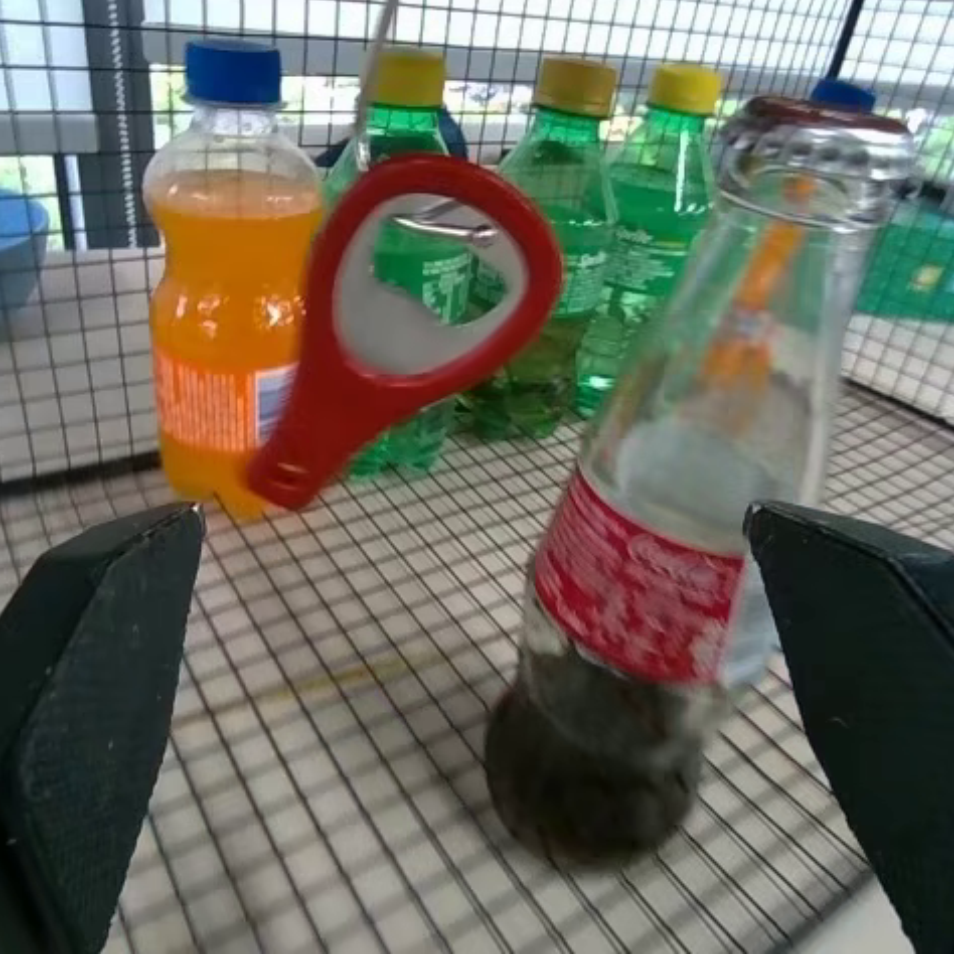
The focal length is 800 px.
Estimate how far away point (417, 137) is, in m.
0.279
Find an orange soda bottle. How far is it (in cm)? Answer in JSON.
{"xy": [224, 288], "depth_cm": 25.9}
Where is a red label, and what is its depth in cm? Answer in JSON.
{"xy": [641, 584], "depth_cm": 15.4}
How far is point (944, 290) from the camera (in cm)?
57.2
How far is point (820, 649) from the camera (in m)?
0.086
